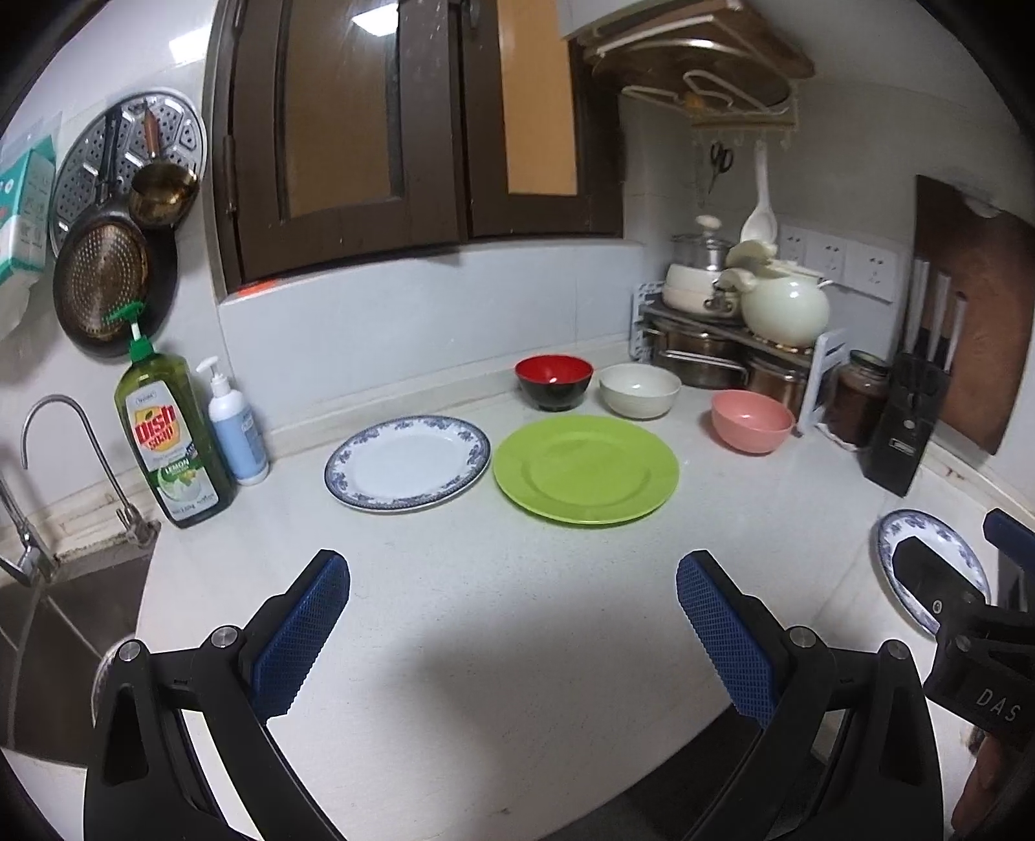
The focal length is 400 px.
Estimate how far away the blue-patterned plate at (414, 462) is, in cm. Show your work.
Real size ≈ 20.1 cm
Edges: (326, 484), (489, 443)
Apparent size = √((489 - 326)² + (484 - 443)²) = 168 px
Distance = focal length × real size / apparent size = 400 × 20.1 / 168 = 47.9 cm
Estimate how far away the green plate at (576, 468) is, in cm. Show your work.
Real size ≈ 20.4 cm
Edges: (493, 469), (678, 469)
Apparent size = 678 - 493 = 185 px
Distance = focal length × real size / apparent size = 400 × 20.4 / 185 = 44.1 cm
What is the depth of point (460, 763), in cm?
18.2
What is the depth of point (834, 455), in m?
0.44
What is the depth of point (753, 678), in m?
0.06
